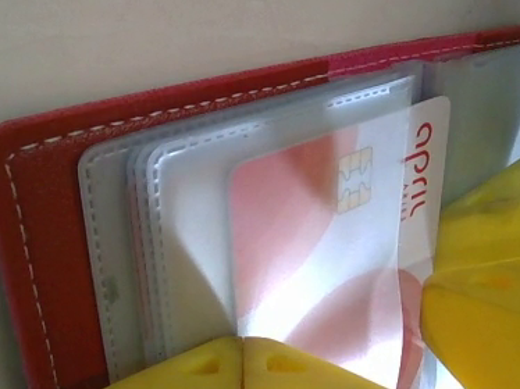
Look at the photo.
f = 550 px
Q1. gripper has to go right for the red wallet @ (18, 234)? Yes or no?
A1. No.

